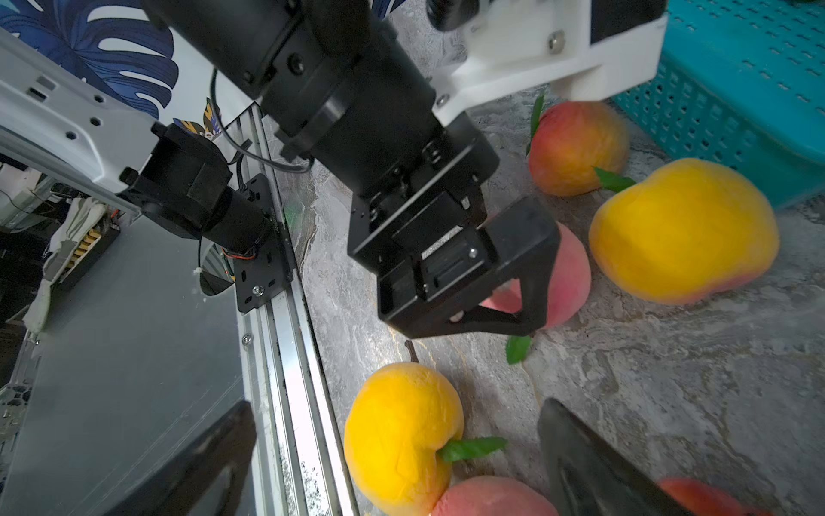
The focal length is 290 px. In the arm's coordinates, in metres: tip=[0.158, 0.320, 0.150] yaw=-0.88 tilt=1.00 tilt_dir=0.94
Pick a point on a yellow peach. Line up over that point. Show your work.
Yellow peach: at (401, 429)
Spot straight below the gripper: (459, 418)
Error right in the image ≈ -0.028 m
Error up in the image ≈ -0.005 m
Image right, in the arm's axes = (cos(yaw), sin(yaw)) = (cos(-0.88), sin(-0.88)) = (0.637, -0.771)
Image up, in the arm's axes = (-sin(yaw), cos(yaw)) = (0.771, 0.637)
Move = error right × image right + error up × image up = -0.028 × (0.637, -0.771) + (-0.005) × (0.771, 0.637) = (-0.022, 0.018) m
Target = tip + move = (0.158, 0.320) + (-0.022, 0.018) = (0.136, 0.338) m
Length of the move = √((-0.022)² + 0.018²) = 0.028 m
Lined up before the move (within 0.02 m)? 0.028 ≥ 0.02, so no
